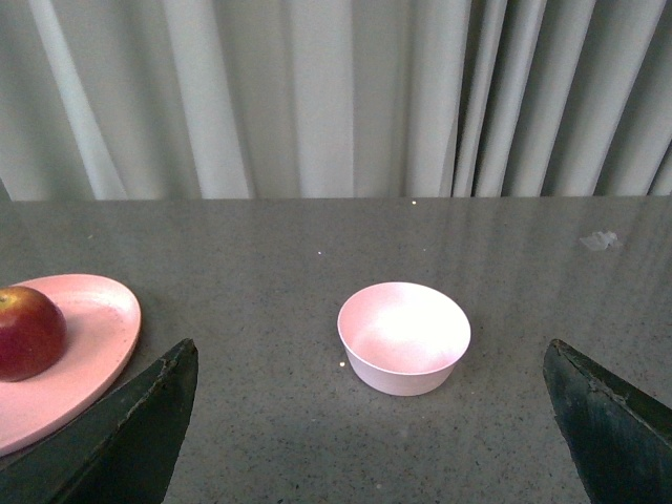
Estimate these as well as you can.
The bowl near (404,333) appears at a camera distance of 0.44m.
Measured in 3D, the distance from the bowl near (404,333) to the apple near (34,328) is 0.35m.
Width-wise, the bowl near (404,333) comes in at 0.12m.
